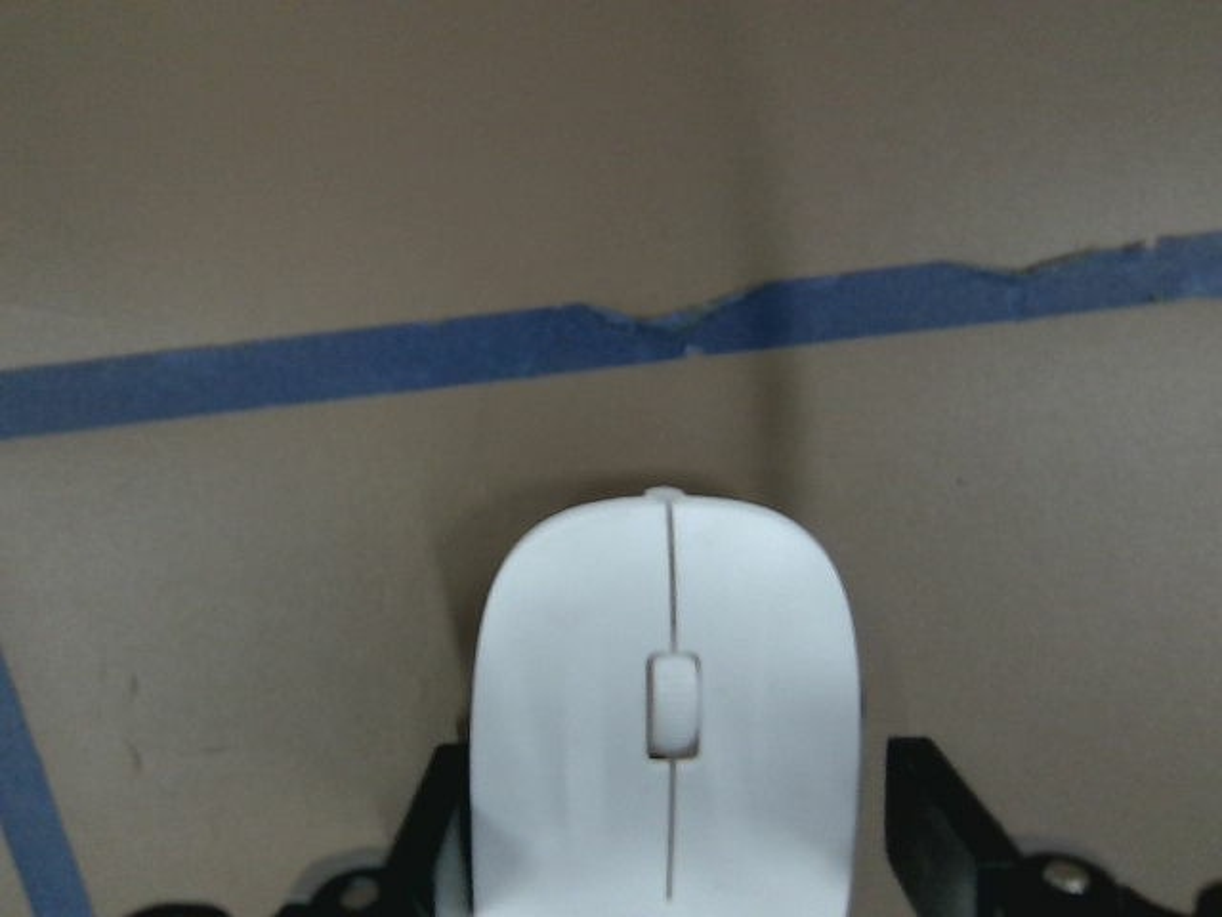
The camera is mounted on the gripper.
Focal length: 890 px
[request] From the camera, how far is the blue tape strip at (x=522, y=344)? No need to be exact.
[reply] 131 millimetres
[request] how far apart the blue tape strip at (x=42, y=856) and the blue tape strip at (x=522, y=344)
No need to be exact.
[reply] 121 millimetres
